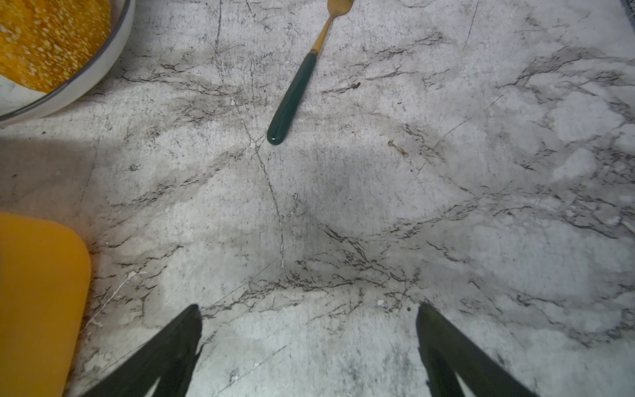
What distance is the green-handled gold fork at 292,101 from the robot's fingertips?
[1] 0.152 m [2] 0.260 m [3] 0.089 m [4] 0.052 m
[1] 0.152 m
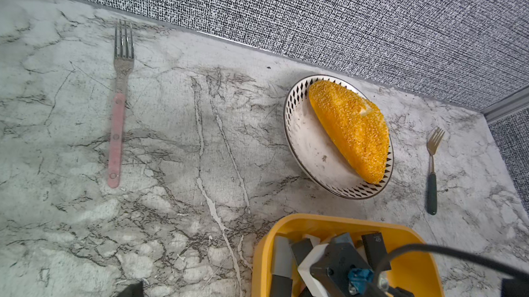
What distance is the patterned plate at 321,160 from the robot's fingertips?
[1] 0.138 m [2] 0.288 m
[2] 0.288 m
